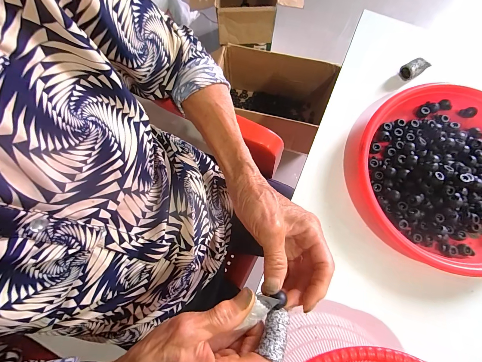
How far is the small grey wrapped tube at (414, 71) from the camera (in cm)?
36.5
